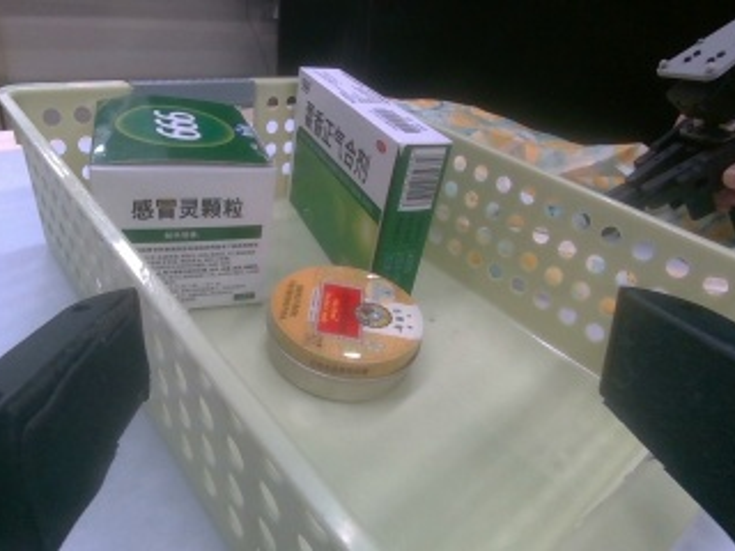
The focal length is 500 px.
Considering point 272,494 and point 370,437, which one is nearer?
point 272,494

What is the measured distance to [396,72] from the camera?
125.8 cm

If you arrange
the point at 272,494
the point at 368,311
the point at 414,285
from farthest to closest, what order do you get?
1. the point at 414,285
2. the point at 368,311
3. the point at 272,494

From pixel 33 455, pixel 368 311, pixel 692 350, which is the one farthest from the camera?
pixel 368 311

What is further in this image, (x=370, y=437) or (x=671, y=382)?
(x=370, y=437)

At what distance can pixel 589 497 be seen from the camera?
0.648 ft

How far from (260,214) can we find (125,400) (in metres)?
0.15

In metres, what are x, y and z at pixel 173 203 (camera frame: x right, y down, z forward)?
(-0.081, -0.030, 0.201)

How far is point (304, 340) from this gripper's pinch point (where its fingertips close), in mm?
94

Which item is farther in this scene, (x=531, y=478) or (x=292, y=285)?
(x=292, y=285)

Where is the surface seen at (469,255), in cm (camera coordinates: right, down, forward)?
(5.8, -1.1, 29.5)

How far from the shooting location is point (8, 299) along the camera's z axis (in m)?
0.22

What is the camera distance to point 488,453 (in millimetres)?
205

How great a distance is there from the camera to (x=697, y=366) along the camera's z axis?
0.258 ft

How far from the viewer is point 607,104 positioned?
976 mm

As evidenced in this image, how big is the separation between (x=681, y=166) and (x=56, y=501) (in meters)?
0.43

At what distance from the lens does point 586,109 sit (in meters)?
1.00

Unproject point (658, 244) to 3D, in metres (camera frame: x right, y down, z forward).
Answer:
(0.124, -0.013, 0.225)

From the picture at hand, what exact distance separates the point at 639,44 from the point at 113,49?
1.31m

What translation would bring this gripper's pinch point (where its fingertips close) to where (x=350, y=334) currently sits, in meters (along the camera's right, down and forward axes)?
(-0.008, 0.018, 0.098)

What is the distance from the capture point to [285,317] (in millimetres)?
210

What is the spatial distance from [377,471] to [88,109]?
0.23m

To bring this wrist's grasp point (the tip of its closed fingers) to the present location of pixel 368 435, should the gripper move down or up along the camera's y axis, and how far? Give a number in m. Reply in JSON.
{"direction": "down", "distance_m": 0.057}

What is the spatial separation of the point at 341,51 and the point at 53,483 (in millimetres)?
1432

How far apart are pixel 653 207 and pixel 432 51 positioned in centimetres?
92.2

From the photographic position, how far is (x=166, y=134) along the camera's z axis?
215 millimetres

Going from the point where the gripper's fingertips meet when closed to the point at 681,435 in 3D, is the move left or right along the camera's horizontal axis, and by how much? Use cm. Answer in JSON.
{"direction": "right", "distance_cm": 4.8}
